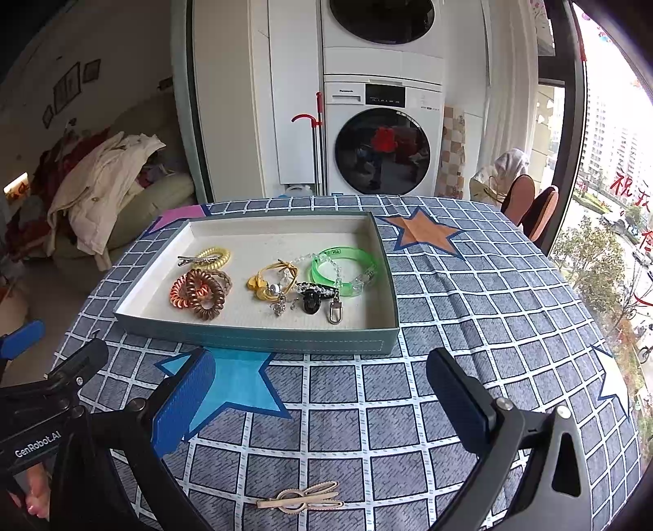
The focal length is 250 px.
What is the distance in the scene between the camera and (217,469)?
0.424 feet

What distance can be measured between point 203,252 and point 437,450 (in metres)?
0.35

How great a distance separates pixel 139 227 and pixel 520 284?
112.0 cm

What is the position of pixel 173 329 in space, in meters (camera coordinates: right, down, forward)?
(-0.135, 0.047, 0.201)

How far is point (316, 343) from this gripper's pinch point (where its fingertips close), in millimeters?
69

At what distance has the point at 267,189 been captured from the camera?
110.0cm

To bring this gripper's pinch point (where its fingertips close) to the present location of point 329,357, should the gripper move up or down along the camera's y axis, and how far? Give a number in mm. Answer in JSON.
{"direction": "down", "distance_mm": 30}

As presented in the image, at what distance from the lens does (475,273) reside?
0.28 meters

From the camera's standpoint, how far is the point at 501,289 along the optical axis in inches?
10.15

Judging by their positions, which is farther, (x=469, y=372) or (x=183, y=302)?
(x=183, y=302)

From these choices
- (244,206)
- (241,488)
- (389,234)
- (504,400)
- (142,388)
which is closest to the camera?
(504,400)

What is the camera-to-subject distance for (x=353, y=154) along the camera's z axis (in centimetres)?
113.9

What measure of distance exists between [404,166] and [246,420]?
1.30 metres

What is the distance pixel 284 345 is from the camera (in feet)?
0.66

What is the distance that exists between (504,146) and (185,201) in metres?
1.51

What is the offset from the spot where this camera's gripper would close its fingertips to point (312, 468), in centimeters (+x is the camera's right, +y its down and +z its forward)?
(-0.6, 9.2, 0.6)

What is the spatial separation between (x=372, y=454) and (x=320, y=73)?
1.34m

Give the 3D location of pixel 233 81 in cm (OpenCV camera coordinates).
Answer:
(-34.1, -77.8, 71.9)

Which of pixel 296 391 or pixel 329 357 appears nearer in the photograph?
pixel 296 391

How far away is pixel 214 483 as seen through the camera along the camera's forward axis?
12.0 cm

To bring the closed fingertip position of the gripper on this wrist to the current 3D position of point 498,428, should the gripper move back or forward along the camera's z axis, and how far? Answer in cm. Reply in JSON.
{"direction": "back", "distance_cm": 7.8}

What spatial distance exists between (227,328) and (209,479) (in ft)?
0.40

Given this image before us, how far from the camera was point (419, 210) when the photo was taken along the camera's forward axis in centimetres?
42.0

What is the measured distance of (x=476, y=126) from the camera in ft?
3.45

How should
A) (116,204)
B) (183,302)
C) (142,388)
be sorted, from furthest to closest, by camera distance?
(116,204)
(183,302)
(142,388)

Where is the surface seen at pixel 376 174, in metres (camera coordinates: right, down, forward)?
(0.294, -0.537, 1.194)

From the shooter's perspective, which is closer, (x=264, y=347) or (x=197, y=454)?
(x=197, y=454)
